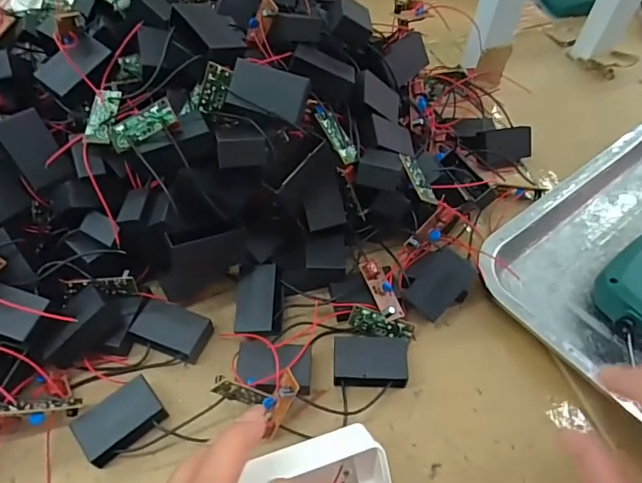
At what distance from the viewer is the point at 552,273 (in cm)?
36.8

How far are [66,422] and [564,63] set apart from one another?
23.89 inches

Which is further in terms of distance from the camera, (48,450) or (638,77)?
(638,77)

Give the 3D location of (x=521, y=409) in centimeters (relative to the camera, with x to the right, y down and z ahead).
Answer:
(12.8, 10.7, 30.0)

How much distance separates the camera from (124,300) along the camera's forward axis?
32.7 centimetres

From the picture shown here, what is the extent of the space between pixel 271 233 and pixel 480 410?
0.632ft

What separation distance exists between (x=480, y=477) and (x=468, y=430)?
27 millimetres

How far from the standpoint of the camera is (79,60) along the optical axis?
0.33 m

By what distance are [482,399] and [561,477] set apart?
5.9 centimetres

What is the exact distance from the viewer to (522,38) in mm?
601

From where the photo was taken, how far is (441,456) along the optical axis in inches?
11.27

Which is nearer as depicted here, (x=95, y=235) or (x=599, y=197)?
(x=95, y=235)

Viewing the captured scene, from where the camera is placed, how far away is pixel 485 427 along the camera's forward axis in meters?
0.30

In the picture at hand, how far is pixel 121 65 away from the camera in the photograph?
1.150 ft

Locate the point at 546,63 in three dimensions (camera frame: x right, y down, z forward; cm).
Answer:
(26.6, -20.9, 55.5)

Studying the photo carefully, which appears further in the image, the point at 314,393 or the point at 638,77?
the point at 638,77

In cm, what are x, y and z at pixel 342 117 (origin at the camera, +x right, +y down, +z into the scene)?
(1.6, -9.4, 35.7)

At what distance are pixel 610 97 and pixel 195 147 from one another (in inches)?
18.06

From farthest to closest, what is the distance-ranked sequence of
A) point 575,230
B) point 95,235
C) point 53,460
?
1. point 575,230
2. point 95,235
3. point 53,460

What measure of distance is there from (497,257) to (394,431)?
0.15m

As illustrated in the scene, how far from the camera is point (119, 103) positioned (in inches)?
12.42

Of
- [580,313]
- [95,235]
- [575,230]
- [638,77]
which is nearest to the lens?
[95,235]

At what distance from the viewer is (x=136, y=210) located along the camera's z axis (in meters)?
0.30
